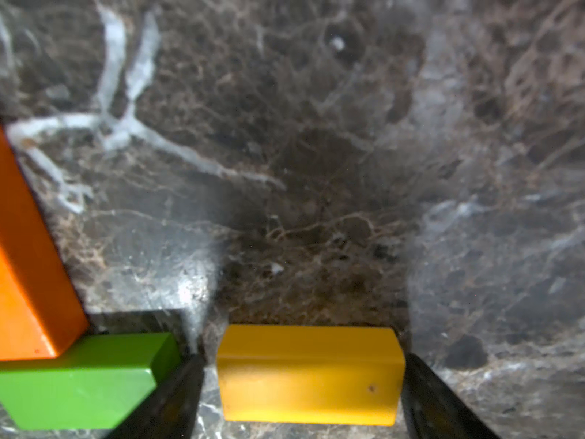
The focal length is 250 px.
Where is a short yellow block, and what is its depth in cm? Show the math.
Pixel: (307, 374)
Endpoints: (216, 371), (404, 377)
Span in the image = sqrt((404 - 216)^2 + (377 - 371)^2) = 188 px
Physical span ≈ 6.0 cm
Depth = focal length * physical span / span in the image = 250 * 6.0 / 188 = 8.0 cm
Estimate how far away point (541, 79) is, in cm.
6.3
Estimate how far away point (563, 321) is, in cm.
8.7
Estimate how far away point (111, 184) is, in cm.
7.5
